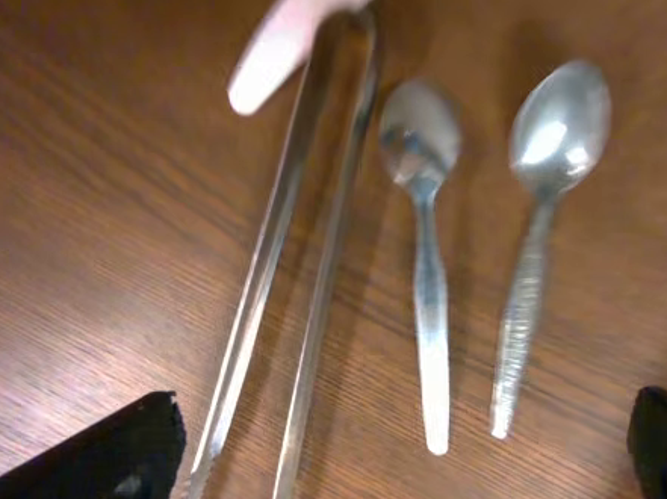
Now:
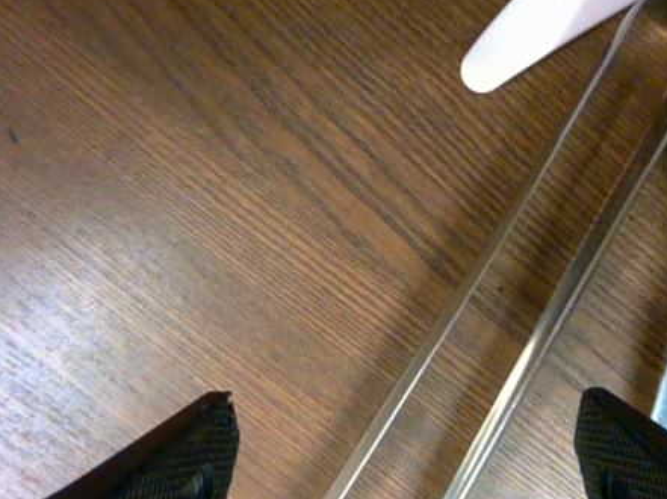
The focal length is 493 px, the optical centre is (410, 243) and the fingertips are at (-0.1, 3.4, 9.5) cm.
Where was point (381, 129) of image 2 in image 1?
[192, 154]
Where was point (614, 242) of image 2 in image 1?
[353, 194]
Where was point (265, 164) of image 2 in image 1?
[118, 195]
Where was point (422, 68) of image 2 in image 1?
[210, 106]
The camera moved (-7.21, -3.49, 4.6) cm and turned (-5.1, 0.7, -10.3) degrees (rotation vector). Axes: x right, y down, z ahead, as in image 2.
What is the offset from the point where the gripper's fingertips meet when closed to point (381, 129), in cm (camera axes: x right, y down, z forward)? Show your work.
In image 1: (192, 154)
Lens distortion: small
Without the rotation = (192, 154) rotated by (5.1, -0.7, 10.3) degrees = (203, 68)
Disparity in x = 203 - 381 = -178 px
Pixels from centre = 203 - 410 = -207 px
Depth = (focal length * move right - pixels from centre * move ahead) / disparity = (493 * (-7.21) - (-207) * 4.6) / (-178) = (-3554.53 - (-952.2)) / (-178) = -2602.33 / (-178) = 14.6 cm
Right of the camera = (x - centre x) * depth / focal length = (381 - 410) * 14.6 / 493 = -0.9 cm
Down from the camera = (y - centre y) * depth / focal length = (129 - 243) * 14.6 / 493 = -3.4 cm
Offset = (right, down, depth) - fingertips = (-0.9, -3.4, 14.6) - (-0.1, 3.4, 9.5) = (-0.8, -6.8, 5.1) cm
Would the fingertips close on that exact spot? no
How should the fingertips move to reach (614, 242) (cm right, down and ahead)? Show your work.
In image 1: (353, 194)
Lens distortion: small
Without the rotation = (353, 194) rotated by (5.1, -0.7, 10.3) degrees = (360, 139)
Disparity in x = 360 - 614 = -254 px
Pixels from centre = 360 - 410 = -50 px
Depth = (focal length * move right - pixels from centre * move ahead) / disparity = (493 * (-7.21) - (-50) * 4.6) / (-254) = (-3554.53 - (-230)) / (-254) = -3324.53 / (-254) = 13.1 cm
Right of the camera = (x - centre x) * depth / focal length = (614 - 410) * 13.1 / 493 = 5.4 cm
Down from the camera = (y - centre y) * depth / focal length = (242 - 243) * 13.1 / 493 = 0.0 cm
Offset = (right, down, depth) - fingertips = (5.4, 0.0, 13.1) - (-0.1, 3.4, 9.5) = (5.5, -3.4, 3.6) cm
Would the fingertips close on that exact spot? no
